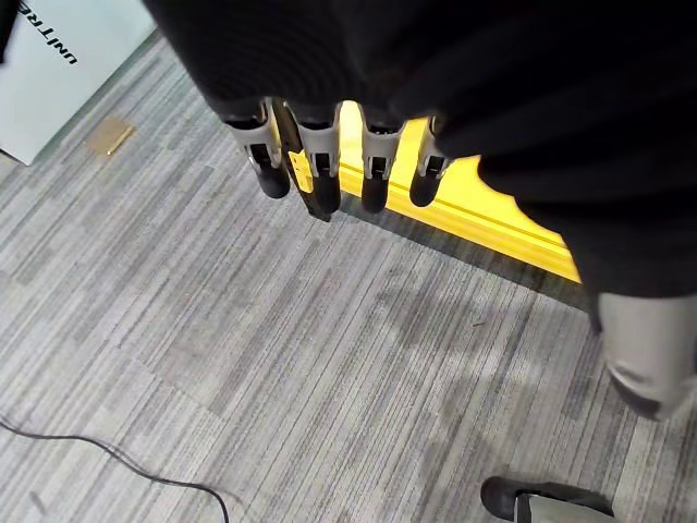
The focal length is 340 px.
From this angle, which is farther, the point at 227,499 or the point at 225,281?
the point at 225,281

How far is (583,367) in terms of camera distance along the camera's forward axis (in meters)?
0.59

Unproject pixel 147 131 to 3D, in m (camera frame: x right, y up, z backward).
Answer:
(-0.568, 0.410, -0.918)

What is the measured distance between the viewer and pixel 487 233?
0.45 meters

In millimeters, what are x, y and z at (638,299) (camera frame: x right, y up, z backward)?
(53, -3, -64)

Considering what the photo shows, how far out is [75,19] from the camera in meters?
0.82

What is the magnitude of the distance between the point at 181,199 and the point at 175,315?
0.965 ft

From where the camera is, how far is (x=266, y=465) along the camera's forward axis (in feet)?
2.01

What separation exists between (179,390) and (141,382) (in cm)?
8.8

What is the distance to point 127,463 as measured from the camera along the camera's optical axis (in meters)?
0.65

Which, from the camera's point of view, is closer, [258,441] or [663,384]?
[663,384]

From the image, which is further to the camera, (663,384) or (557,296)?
(557,296)

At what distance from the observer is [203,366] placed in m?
0.69

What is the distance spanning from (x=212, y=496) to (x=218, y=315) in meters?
0.34

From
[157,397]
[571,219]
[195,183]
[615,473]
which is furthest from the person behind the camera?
[195,183]

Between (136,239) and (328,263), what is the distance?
0.48 metres

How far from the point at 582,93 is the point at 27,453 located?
3.317 ft

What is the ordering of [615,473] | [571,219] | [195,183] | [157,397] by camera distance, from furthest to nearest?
1. [195,183]
2. [157,397]
3. [615,473]
4. [571,219]

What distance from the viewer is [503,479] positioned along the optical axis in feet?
1.80

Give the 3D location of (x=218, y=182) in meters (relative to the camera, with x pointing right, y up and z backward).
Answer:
(-0.343, 0.247, -0.837)

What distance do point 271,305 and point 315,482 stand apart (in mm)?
341

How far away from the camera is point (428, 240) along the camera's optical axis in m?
0.72

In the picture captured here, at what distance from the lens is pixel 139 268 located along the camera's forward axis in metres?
0.79
